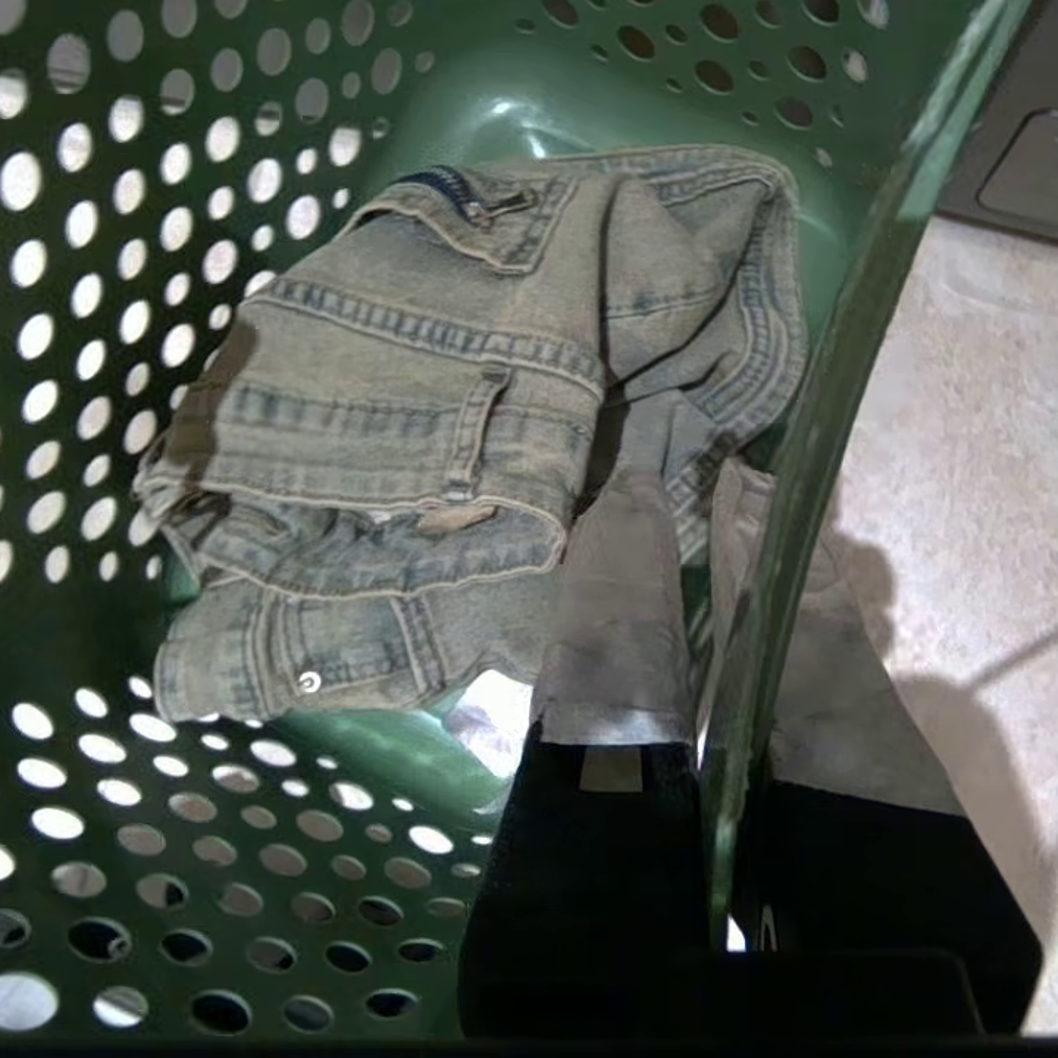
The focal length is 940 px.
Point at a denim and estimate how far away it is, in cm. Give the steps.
Pixel: (532, 335)
Edge pixels: (450, 168), (490, 668)
Size in pixels = sqrt((490 - 450)^2 + (668 - 168)^2) = 502 px
Real size ≈ 16.8 cm
Distance = focal length * real size / size in pixels = 940 * 16.8 / 502 = 31.5 cm
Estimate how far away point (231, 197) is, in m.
0.284
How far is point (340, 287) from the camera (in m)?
0.298
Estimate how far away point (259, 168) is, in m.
0.289
